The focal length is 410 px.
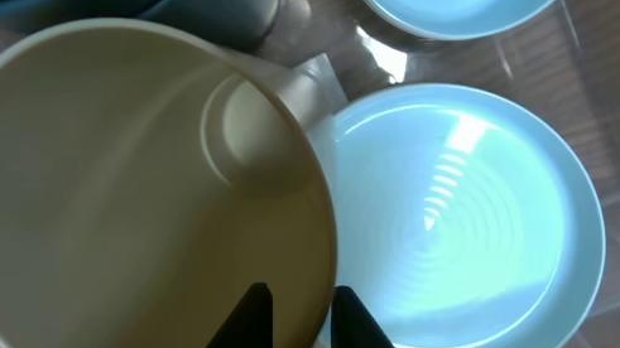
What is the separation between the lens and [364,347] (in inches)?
2.60

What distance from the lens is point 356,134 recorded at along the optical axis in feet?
0.829

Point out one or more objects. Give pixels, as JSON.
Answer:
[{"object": "cup", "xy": [128, 206]}]

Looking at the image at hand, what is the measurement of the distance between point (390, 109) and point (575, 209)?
0.127 m

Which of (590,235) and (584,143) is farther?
(584,143)

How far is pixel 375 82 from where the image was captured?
265mm

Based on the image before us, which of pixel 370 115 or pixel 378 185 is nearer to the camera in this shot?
pixel 370 115

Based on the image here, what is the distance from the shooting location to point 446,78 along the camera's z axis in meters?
0.262

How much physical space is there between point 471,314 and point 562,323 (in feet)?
0.170

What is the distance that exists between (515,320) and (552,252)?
0.050m

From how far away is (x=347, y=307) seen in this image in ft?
0.269

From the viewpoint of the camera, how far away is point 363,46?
0.260m

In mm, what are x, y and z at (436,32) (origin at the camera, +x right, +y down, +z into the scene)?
(65, -74, 209)

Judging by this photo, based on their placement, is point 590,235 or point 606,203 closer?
point 590,235

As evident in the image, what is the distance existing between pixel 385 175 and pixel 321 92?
68 millimetres

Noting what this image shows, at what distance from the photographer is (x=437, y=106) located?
0.789 ft

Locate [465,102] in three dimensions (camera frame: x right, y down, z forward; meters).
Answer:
(0.090, -0.041, 0.236)

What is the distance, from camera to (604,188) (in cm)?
27.3
